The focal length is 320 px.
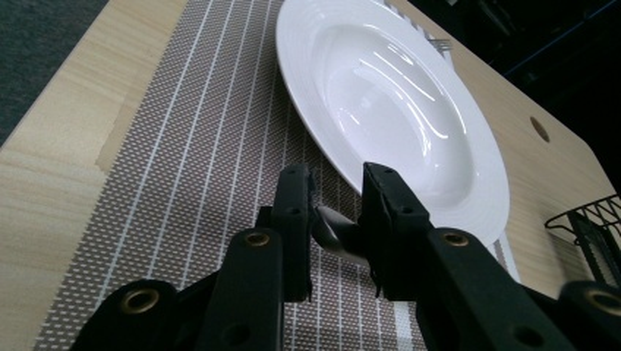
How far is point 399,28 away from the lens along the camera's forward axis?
0.273m

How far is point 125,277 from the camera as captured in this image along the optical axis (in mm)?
113

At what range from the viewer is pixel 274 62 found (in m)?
0.213

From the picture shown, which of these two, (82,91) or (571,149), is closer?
(82,91)

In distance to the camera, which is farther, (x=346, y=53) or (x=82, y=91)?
(x=346, y=53)

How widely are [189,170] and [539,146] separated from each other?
50.6cm

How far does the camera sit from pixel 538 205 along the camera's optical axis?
1.173 feet

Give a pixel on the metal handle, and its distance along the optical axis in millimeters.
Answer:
(333, 233), 95 millimeters

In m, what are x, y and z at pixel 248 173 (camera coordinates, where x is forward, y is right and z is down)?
(0.162, -0.032, -0.001)

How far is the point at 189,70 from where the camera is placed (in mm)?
170

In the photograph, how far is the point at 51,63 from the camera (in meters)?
0.728

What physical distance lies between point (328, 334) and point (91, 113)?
0.466 feet

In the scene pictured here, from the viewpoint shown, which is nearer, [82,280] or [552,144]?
[82,280]

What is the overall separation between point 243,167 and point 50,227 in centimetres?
8.0

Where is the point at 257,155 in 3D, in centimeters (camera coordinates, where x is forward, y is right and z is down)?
(16.9, -2.9, -1.1)

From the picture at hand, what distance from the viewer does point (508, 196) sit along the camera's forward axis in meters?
0.237

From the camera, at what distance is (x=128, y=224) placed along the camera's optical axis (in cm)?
12.1

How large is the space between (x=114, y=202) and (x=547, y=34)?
2.625 metres
